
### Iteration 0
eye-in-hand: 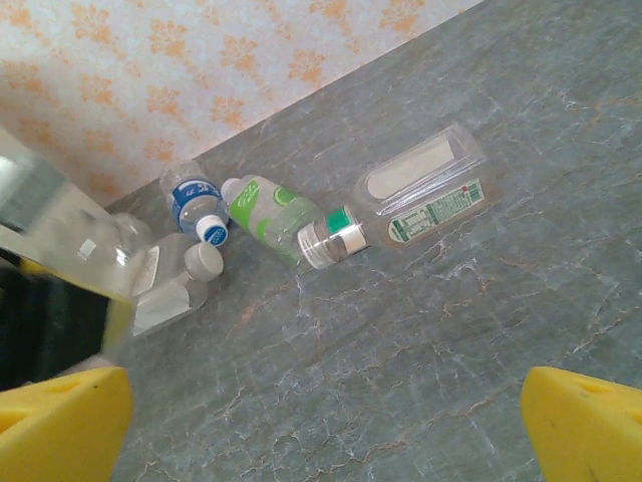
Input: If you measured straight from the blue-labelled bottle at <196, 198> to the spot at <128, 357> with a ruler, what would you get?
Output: about 19.4 centimetres
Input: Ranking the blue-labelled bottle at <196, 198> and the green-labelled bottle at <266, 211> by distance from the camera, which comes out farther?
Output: the blue-labelled bottle

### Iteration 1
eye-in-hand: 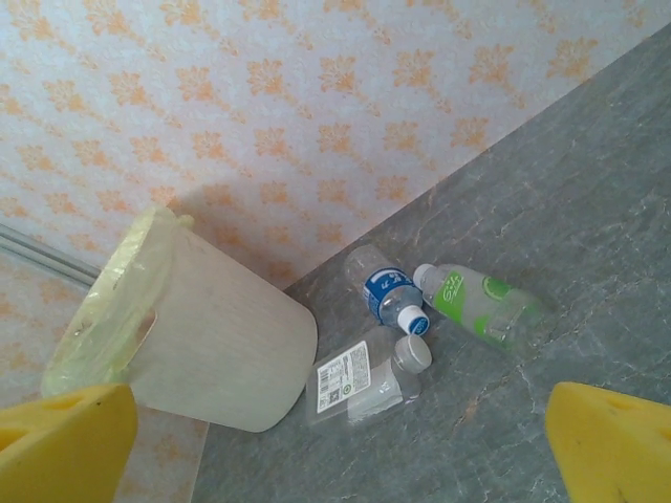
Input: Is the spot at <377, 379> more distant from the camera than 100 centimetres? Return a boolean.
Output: false
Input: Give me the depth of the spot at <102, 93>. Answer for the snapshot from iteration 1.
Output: about 55.2 centimetres

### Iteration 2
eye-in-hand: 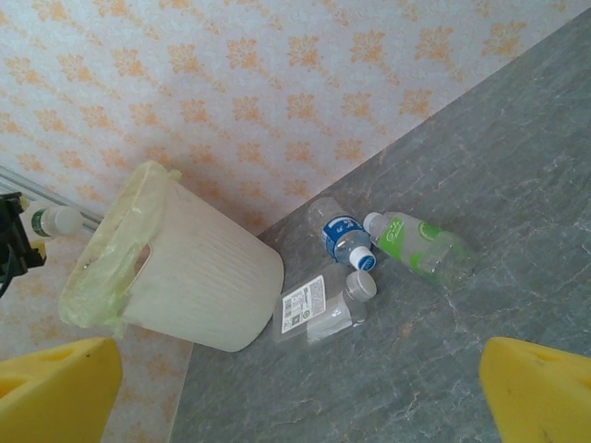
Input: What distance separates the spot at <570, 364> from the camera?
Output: about 7.4 centimetres
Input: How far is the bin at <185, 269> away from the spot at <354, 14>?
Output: about 44.0 centimetres
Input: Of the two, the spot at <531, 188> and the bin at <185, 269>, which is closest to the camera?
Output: the spot at <531, 188>
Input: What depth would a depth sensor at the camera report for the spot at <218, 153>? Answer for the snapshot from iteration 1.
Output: about 61.5 centimetres
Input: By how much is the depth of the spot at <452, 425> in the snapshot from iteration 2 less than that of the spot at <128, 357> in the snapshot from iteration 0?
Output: 9.8 centimetres
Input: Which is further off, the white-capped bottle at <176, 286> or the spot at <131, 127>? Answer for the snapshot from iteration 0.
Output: the spot at <131, 127>
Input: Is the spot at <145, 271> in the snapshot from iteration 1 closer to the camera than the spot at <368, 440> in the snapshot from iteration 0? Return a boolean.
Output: false
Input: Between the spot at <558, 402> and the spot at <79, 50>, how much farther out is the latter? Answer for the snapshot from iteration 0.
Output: about 44.7 centimetres
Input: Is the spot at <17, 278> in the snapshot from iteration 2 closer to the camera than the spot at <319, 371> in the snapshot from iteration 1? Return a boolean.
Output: false
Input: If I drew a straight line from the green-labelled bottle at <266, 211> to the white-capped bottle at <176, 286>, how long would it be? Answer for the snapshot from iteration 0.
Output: about 12.5 centimetres
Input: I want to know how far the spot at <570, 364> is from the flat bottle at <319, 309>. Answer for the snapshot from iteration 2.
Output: about 41.8 centimetres
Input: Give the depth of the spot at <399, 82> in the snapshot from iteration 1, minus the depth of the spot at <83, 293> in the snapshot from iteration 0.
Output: 30.2 centimetres
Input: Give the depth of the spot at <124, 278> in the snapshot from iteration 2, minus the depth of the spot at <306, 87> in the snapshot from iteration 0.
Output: -7.8 centimetres
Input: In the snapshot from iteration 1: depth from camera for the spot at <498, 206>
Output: about 50.6 centimetres
